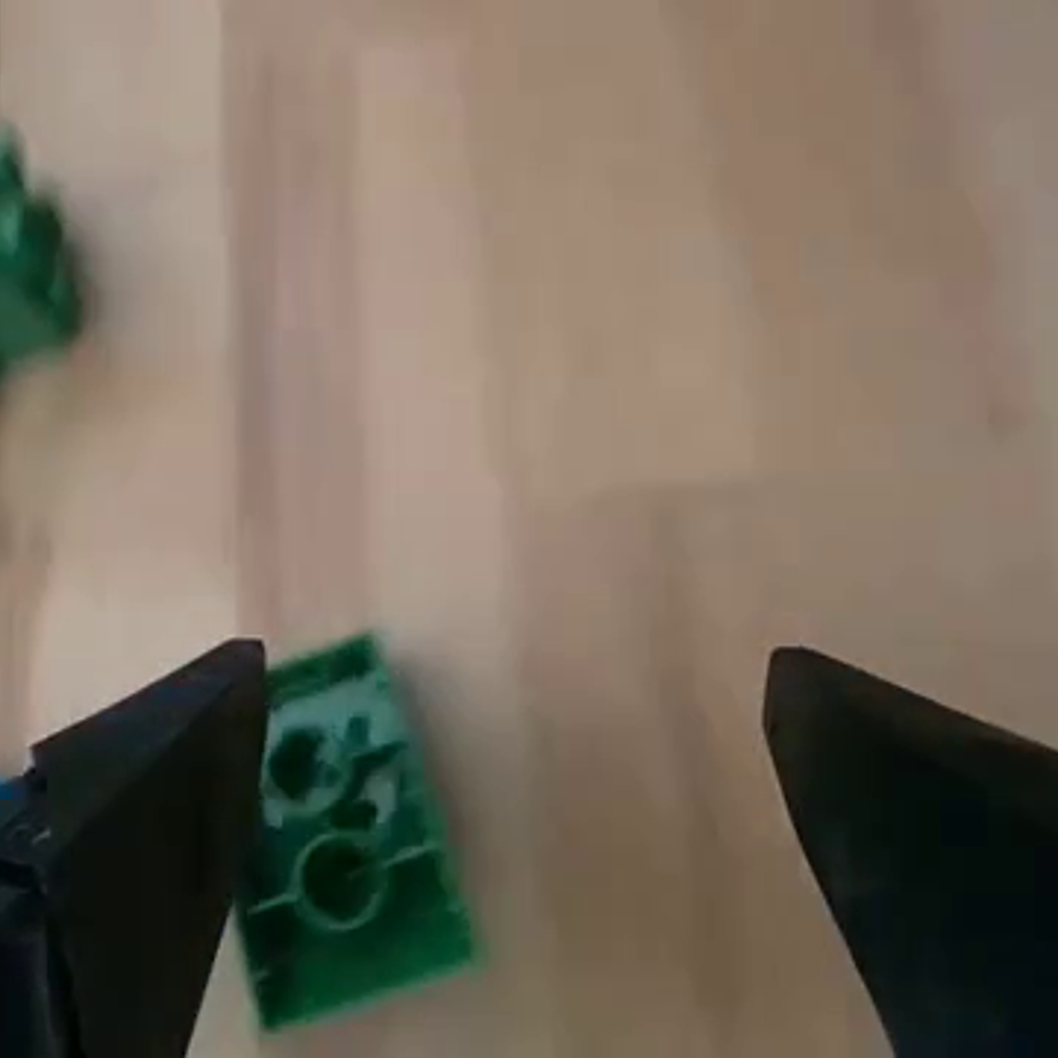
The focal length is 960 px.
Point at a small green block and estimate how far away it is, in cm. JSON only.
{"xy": [351, 839], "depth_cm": 13.1}
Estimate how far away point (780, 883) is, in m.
0.148
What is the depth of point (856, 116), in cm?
18.3
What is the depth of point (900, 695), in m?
0.090
